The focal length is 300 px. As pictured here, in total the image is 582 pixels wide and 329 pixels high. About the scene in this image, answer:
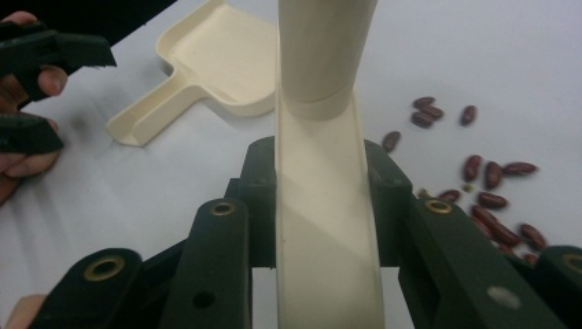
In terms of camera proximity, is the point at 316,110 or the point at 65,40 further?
the point at 65,40

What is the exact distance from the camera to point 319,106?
0.090m

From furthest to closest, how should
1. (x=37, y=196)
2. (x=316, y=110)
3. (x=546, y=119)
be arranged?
(x=37, y=196)
(x=546, y=119)
(x=316, y=110)

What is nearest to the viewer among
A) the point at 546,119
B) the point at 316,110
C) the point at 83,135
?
the point at 316,110

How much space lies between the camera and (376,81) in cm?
23.2

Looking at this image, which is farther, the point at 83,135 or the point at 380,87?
the point at 83,135

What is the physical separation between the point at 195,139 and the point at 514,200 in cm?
22.4

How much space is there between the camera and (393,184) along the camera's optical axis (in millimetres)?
77

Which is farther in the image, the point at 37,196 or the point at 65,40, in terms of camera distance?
the point at 37,196

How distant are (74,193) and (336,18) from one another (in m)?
0.273

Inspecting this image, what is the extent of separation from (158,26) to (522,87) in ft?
1.226

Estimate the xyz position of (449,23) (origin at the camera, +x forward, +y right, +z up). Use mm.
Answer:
(245, 131, 116)

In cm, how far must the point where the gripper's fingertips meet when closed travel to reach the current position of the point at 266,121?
13.6

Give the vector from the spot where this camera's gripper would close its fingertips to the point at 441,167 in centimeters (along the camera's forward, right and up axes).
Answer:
(7.1, 8.4, 0.4)

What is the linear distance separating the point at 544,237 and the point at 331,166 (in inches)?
5.40

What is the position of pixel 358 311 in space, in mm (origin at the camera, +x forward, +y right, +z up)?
(69, 16, -34)

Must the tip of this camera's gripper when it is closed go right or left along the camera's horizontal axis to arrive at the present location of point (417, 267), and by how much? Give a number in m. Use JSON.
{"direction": "right", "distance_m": 0.021}

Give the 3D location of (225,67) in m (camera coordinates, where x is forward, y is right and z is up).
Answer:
(0.286, -0.062, 0.093)

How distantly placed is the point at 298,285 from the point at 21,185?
319 millimetres

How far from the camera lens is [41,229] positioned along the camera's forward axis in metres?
0.238

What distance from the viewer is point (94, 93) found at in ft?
1.053

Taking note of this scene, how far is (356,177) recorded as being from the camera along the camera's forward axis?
3.33 inches

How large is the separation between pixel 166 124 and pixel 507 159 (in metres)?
0.254

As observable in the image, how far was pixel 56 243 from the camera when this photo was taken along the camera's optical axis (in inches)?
8.93

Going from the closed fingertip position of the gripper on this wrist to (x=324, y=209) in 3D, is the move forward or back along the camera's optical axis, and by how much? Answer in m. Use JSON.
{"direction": "back", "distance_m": 0.032}

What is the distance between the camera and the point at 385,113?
0.215 metres

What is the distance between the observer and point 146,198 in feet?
0.751
